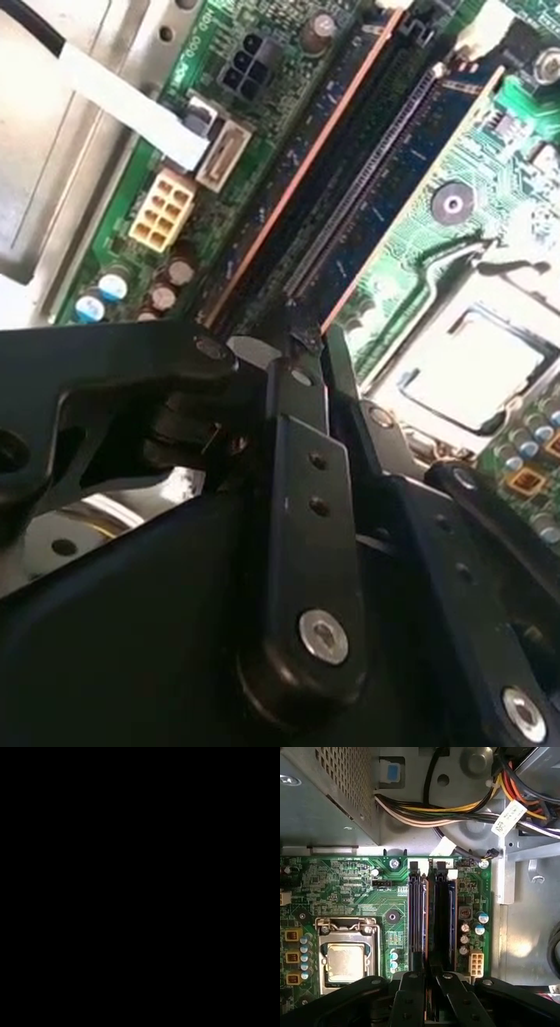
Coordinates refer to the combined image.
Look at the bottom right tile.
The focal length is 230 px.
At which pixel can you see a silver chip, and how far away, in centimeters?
[346, 962], 18.5 centimeters

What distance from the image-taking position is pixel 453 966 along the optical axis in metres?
0.161

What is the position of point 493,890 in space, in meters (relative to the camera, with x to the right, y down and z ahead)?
(0.063, 0.003, 0.200)

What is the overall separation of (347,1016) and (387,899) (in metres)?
0.109

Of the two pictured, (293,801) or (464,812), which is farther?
(464,812)

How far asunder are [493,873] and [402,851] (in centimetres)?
7.9

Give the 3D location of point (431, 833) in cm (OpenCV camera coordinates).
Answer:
(0.9, -4.5, 19.5)

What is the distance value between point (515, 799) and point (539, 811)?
2.8 cm

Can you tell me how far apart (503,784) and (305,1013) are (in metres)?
0.167

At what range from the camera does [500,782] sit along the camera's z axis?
159 mm

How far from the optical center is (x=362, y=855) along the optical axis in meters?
0.190

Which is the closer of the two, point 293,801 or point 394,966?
point 293,801

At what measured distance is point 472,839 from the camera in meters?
0.199

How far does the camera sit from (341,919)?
186 millimetres

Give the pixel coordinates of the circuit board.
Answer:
[355, 881]

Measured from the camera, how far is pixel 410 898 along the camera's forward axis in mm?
162

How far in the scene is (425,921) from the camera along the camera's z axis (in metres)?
0.157

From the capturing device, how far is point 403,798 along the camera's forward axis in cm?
19.2

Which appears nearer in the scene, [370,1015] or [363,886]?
[370,1015]
